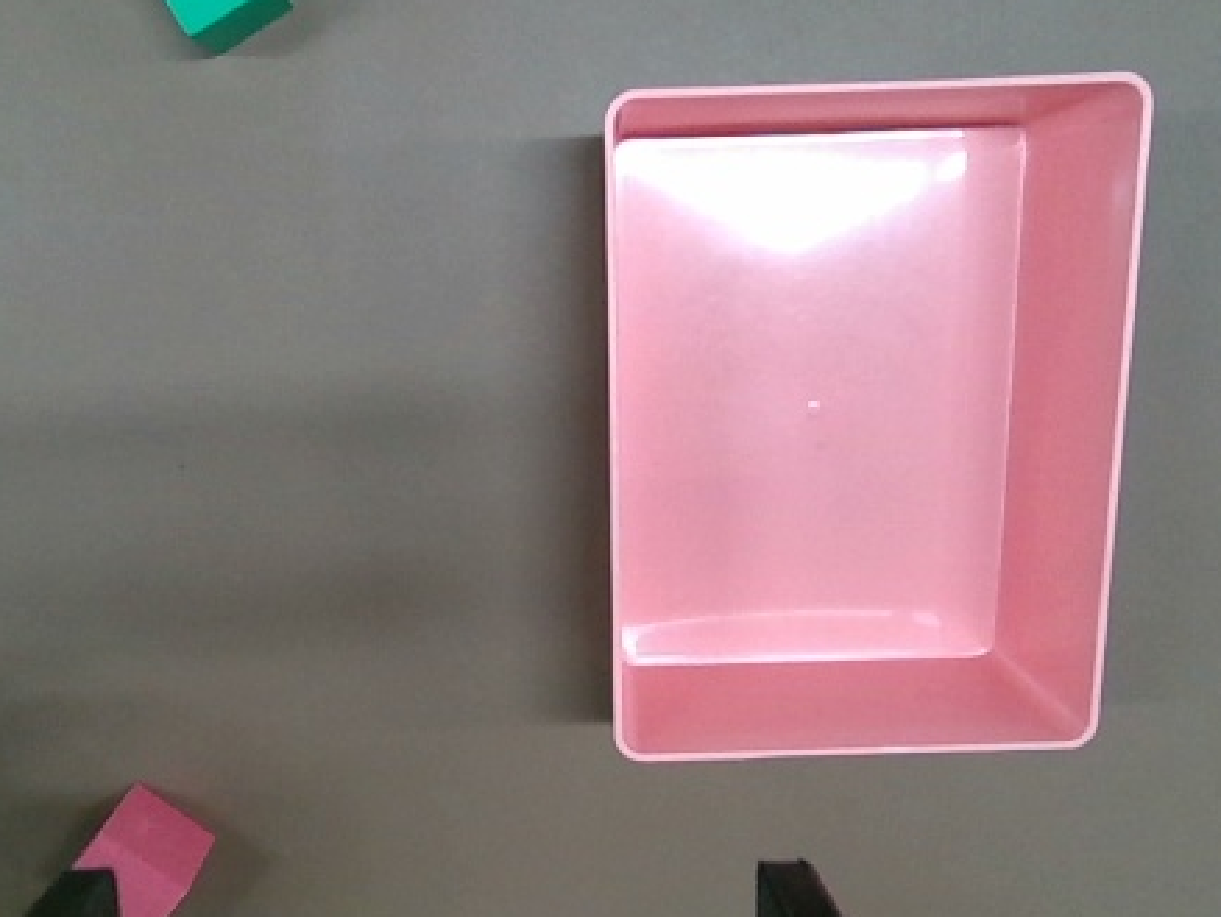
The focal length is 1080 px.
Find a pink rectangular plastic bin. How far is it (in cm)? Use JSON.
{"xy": [873, 280], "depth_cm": 58.2}
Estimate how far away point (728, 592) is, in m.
0.626
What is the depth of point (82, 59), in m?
0.566
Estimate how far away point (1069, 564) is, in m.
0.548
